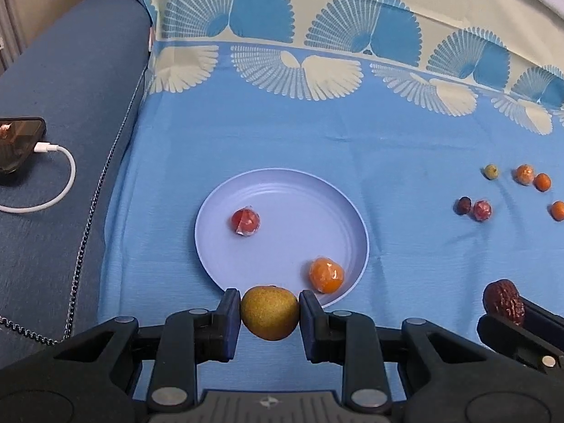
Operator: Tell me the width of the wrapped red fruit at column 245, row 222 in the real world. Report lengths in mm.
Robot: Somewhere near 34 millimeters.
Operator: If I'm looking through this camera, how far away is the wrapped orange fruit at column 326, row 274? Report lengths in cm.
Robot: 35.2 centimeters, roughly.
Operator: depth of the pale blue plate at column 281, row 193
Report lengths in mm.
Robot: I'd estimate 439 millimeters.
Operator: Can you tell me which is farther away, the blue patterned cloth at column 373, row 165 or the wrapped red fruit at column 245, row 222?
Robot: The blue patterned cloth, it's more distant.
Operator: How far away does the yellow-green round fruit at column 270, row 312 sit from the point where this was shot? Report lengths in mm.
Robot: It's 134 millimeters away.
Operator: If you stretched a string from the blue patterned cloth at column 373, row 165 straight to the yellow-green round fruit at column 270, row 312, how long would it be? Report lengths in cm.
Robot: Best guess: 42.1 centimeters.
